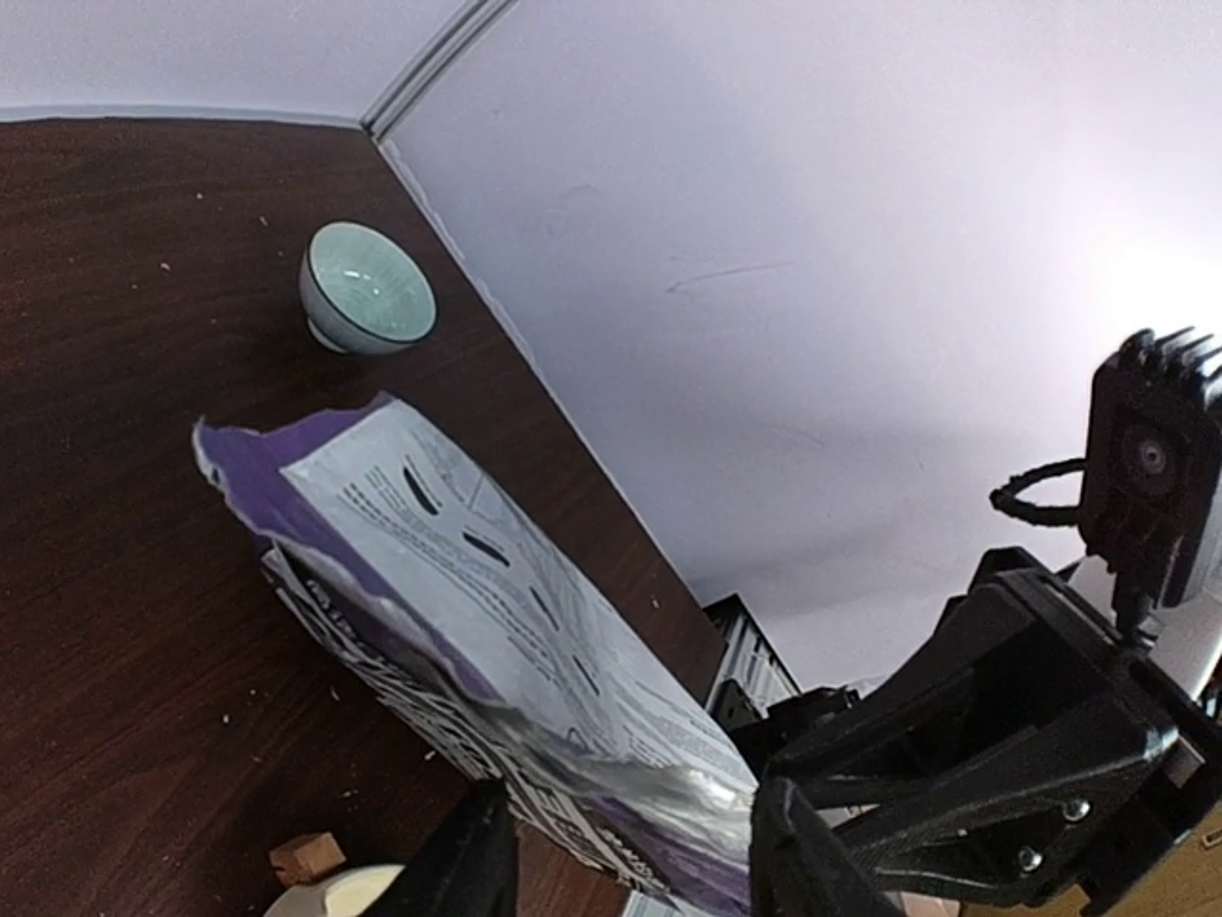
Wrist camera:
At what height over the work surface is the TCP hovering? 25.6 centimeters.
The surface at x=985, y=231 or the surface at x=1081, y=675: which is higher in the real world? The surface at x=985, y=231.
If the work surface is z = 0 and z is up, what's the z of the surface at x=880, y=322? 30.6 centimeters.
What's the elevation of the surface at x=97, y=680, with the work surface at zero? 0.0 centimeters.
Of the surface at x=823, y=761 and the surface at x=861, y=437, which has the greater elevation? The surface at x=823, y=761.
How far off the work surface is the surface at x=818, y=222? 31.0 centimeters.
